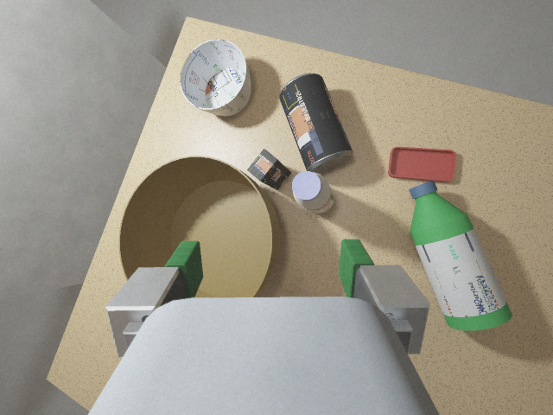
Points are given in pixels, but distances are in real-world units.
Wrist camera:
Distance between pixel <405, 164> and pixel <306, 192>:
7 inches
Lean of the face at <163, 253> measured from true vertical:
18°
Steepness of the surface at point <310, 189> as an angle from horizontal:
0°
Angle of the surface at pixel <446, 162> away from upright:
90°
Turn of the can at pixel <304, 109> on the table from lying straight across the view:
70°
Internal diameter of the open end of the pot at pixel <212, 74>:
4 inches
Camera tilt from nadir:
15°
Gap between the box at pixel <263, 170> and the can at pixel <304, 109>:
1 inch
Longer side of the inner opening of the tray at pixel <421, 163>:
3 inches
